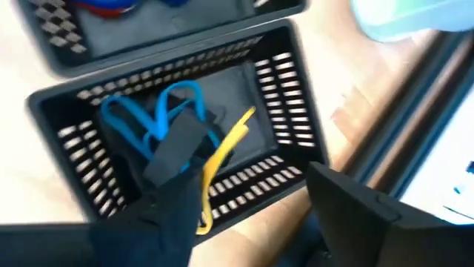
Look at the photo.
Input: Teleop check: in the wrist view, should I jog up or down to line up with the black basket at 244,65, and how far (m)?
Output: up 0.037
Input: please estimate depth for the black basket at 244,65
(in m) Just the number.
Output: 0.202
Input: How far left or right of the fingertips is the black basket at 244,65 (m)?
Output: left 0.004
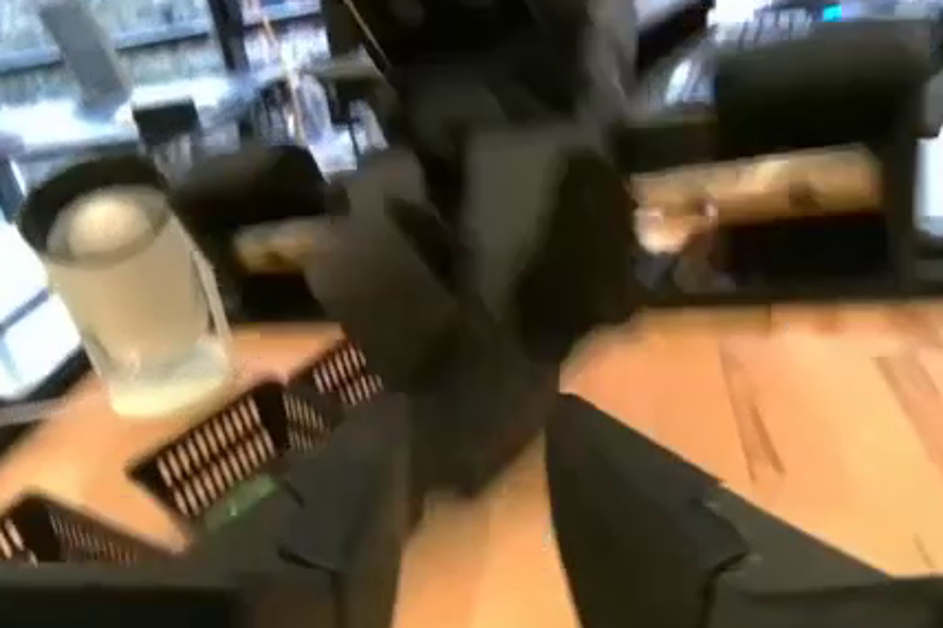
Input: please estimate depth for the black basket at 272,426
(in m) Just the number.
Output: 0.478
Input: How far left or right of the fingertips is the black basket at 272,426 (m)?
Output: left 0.102
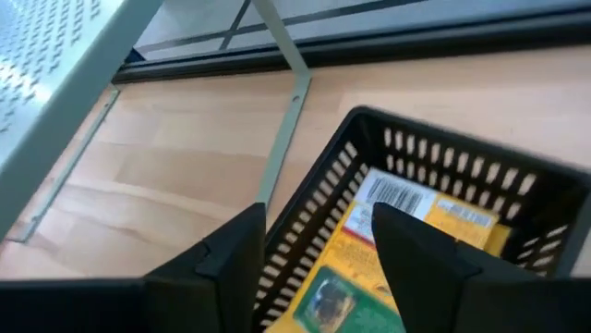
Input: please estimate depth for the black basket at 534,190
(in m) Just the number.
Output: 0.131
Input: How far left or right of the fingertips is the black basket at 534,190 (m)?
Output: right 0.095
